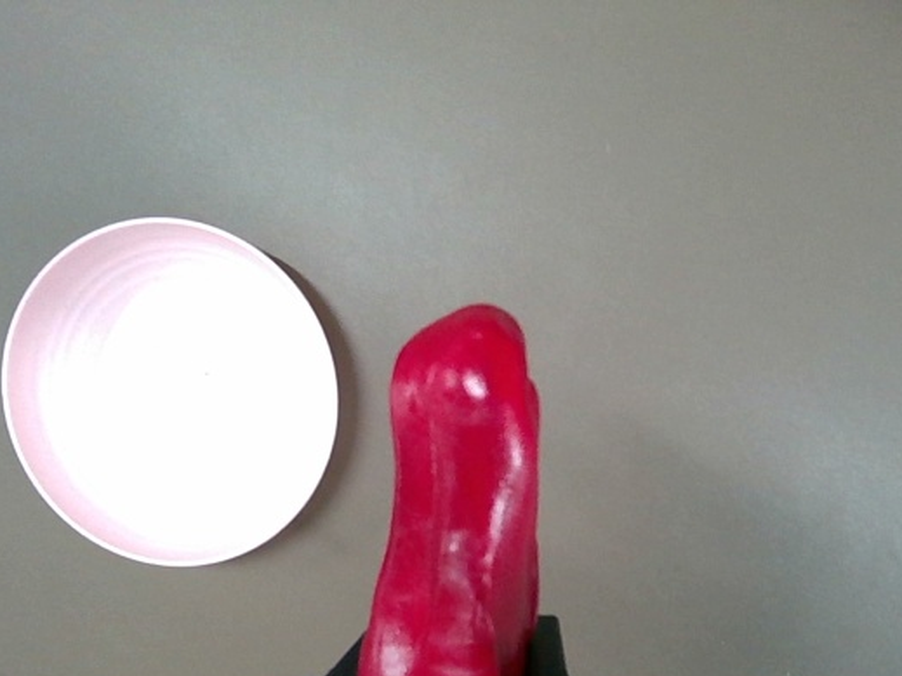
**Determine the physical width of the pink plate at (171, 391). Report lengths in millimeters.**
194 millimeters.

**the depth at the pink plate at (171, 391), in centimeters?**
39.7 centimeters.

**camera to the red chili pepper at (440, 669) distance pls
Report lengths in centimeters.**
11.5 centimeters.

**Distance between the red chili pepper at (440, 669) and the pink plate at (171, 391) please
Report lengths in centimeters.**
34.3 centimeters.

